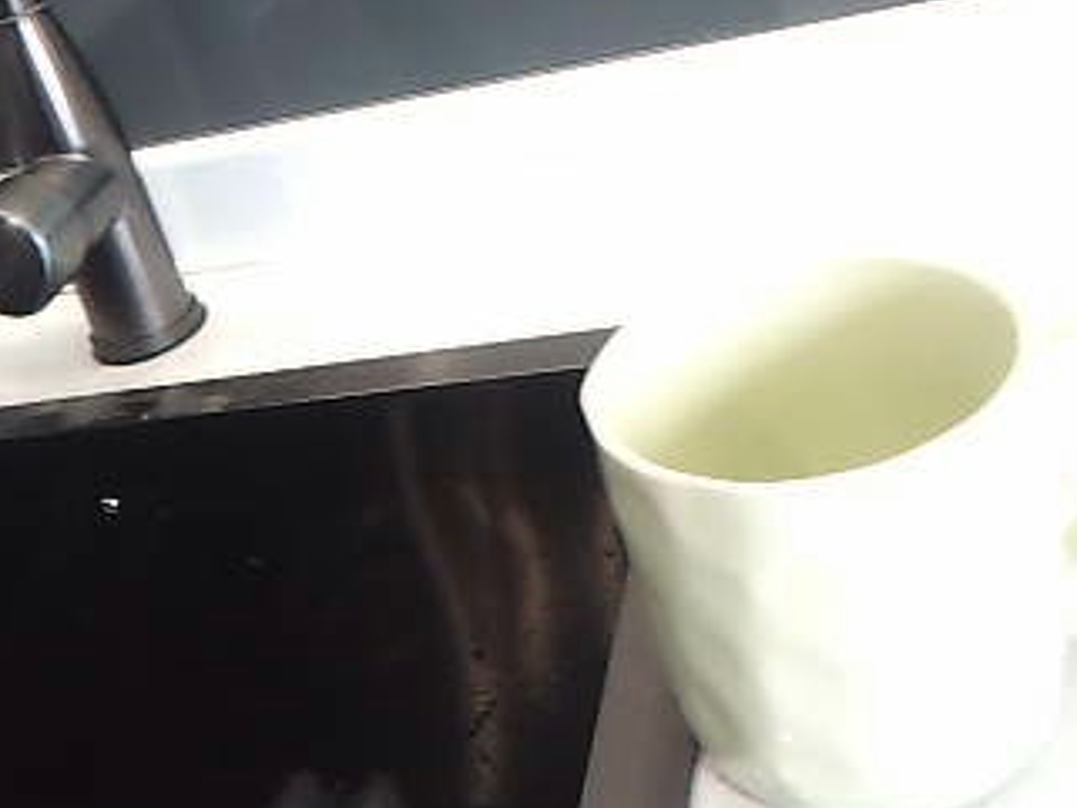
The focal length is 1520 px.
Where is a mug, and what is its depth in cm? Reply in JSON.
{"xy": [830, 635], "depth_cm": 28.7}
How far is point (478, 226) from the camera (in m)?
0.631
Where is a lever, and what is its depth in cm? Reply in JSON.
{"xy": [11, 243], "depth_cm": 53.3}
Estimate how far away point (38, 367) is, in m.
0.631
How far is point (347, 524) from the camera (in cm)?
54.6
